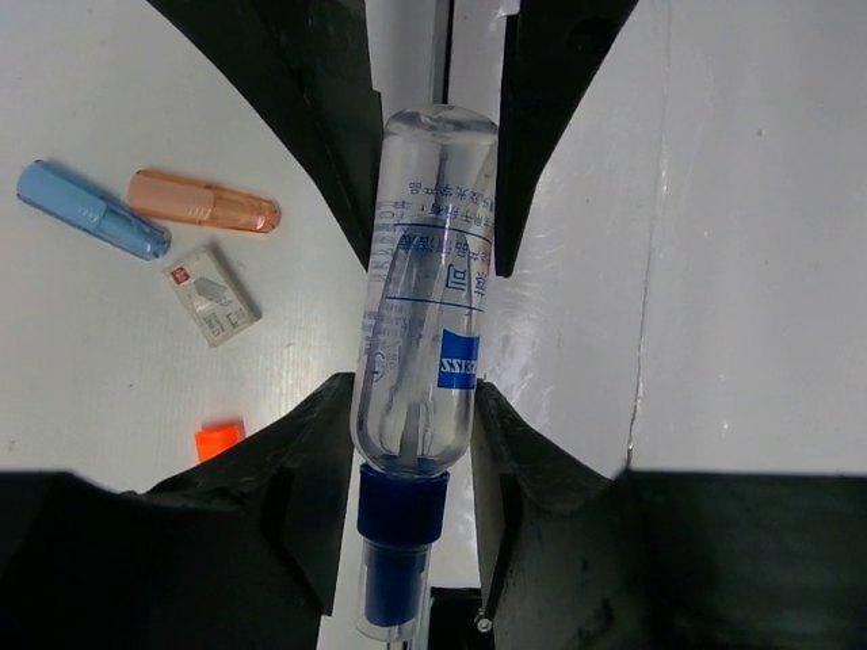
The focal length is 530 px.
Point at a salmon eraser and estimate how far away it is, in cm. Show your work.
Position in the image: (205, 203)
Opposite edges: (128, 189), (280, 219)
Span in the image = √((280 - 128)² + (219 - 189)²) = 155 px
Actual span ≈ 8.8 cm
Distance from the camera = focal length × actual span / span in the image = 530 × 8.8 / 155 = 30.1 cm
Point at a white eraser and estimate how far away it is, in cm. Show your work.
Position in the image: (210, 297)
Opposite edges: (186, 255), (237, 333)
Span in the image = √((237 - 186)² + (333 - 255)²) = 93 px
Actual span ≈ 5.4 cm
Distance from the camera = focal length × actual span / span in the image = 530 × 5.4 / 93 = 30.8 cm
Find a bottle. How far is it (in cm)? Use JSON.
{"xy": [417, 312], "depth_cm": 12.5}
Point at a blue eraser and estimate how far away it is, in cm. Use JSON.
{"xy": [94, 209], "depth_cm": 30.6}
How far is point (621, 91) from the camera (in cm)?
35.4
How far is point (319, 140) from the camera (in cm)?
11.0
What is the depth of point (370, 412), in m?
0.13
